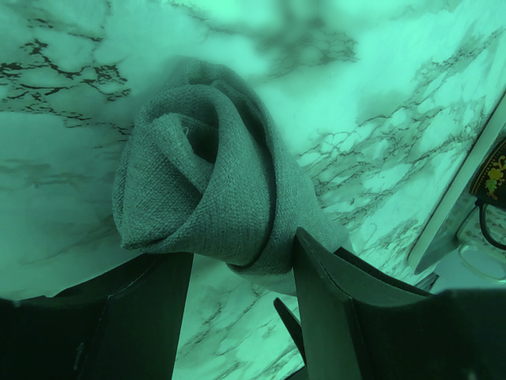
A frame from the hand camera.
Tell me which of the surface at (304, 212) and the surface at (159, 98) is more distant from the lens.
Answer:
surface at (304, 212)
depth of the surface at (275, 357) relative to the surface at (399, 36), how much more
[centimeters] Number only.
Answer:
14.9
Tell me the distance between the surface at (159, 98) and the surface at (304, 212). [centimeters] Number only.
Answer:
7.7
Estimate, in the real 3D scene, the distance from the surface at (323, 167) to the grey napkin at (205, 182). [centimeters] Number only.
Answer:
11.7
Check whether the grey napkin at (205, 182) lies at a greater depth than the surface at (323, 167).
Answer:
no
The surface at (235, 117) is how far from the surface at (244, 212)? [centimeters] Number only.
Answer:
3.3
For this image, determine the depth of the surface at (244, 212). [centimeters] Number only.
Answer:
10.9
